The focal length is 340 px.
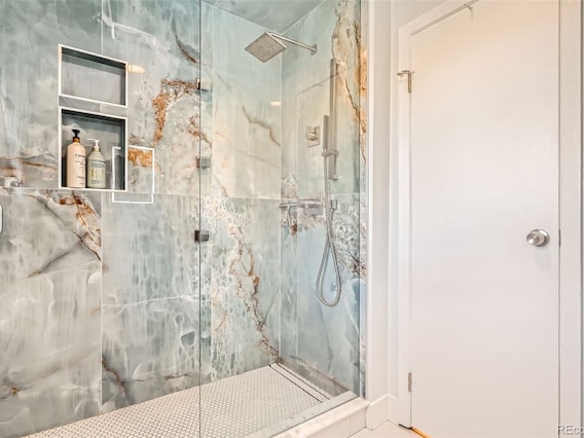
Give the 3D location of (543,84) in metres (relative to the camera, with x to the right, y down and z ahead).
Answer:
(0.92, -0.49, 1.23)

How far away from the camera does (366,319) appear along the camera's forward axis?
5.54ft

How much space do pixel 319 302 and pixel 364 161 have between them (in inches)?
33.1

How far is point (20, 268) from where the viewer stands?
1.55 metres

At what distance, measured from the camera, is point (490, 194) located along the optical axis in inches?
54.2

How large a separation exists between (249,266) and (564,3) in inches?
74.5

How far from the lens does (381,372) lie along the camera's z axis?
5.65 ft

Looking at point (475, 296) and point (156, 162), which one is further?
point (156, 162)

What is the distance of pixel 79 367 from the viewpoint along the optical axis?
5.58 feet

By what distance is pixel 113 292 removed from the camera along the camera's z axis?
1.79m

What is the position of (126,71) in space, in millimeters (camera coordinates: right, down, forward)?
(-868, -777, 1780)

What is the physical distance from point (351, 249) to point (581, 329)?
3.12 feet

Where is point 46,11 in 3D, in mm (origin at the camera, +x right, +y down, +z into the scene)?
(-1142, -965, 1578)

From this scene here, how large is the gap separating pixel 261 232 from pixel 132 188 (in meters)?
0.79

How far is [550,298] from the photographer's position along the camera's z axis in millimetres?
1215

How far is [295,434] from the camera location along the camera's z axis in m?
1.45

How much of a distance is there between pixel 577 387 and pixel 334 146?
143 centimetres

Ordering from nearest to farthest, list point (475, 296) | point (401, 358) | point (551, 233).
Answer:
point (551, 233) → point (475, 296) → point (401, 358)

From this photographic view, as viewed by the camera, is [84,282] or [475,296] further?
[84,282]

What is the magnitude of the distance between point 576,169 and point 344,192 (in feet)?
3.15

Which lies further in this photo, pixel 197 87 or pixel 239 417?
pixel 197 87

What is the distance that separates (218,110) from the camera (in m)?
2.01

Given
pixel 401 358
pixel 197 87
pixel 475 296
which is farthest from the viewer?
pixel 197 87
